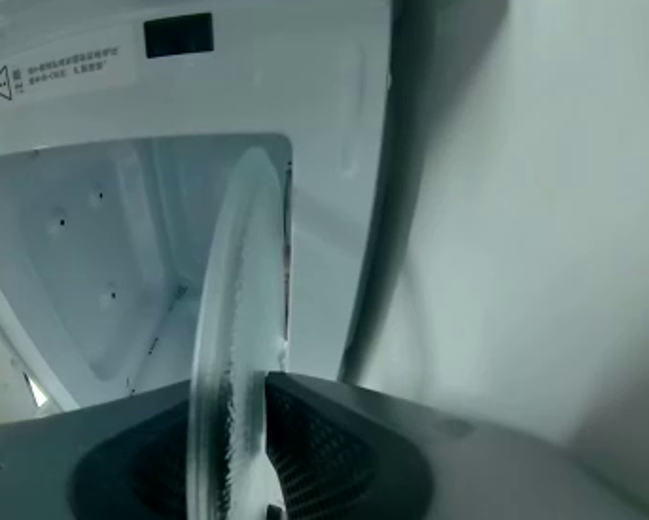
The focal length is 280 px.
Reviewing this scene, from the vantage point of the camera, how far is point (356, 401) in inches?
3.46

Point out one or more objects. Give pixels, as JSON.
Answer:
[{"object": "plate", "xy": [239, 329]}]

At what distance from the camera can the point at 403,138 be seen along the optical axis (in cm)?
11.1

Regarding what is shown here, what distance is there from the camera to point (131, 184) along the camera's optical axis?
0.908 ft

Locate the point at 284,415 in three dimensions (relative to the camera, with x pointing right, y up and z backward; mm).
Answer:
(-12, -55, -94)

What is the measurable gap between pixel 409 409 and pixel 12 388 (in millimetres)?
3428

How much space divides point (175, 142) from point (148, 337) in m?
0.251

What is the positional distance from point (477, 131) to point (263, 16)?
6.6 centimetres

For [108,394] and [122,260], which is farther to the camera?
[122,260]

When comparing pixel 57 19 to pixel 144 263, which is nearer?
pixel 57 19

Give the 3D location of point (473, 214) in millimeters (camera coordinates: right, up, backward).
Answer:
(41, 12, -76)

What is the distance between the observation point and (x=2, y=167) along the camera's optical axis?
9.2 cm

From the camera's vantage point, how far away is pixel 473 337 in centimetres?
7.5

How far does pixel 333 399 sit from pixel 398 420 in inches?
0.81

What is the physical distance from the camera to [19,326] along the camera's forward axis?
11.6 cm

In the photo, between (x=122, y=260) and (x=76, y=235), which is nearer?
(x=76, y=235)

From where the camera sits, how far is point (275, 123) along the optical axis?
0.263 feet

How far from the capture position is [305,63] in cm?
7.2
